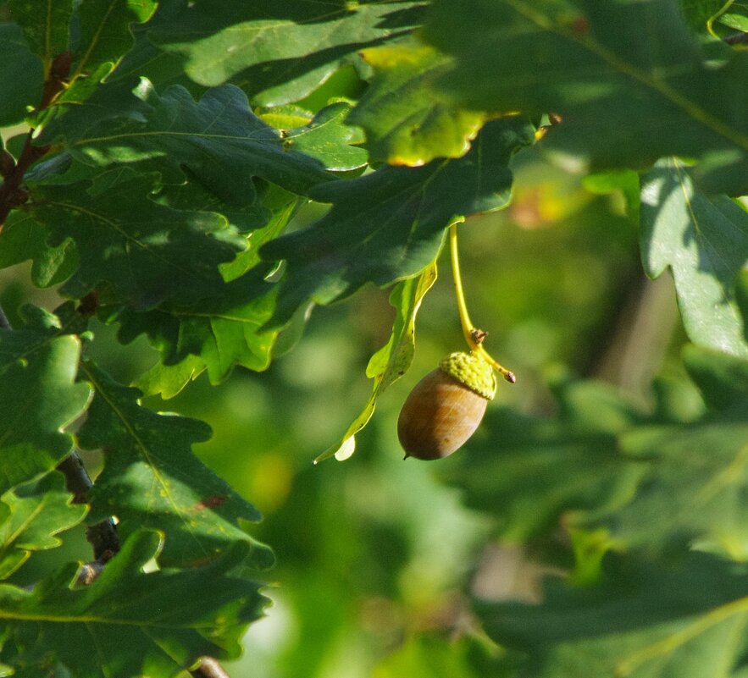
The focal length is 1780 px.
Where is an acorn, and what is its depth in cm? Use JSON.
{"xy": [446, 406], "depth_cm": 38.7}
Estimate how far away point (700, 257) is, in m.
0.373
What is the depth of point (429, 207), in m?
0.339
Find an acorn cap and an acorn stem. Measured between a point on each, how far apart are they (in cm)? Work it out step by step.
Acorn cap: pixel (471, 372), depth ≈ 39.5 cm
Acorn stem: pixel (464, 315), depth ≈ 38.8 cm
Gap across the image ≈ 1.3 cm
Depth gap = 39.5 - 38.8 = 0.7 cm
Distance = √(gap across the image² + depth gap²) = √(1.3² + 0.7²) = 1.5 cm
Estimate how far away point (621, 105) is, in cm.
29.7
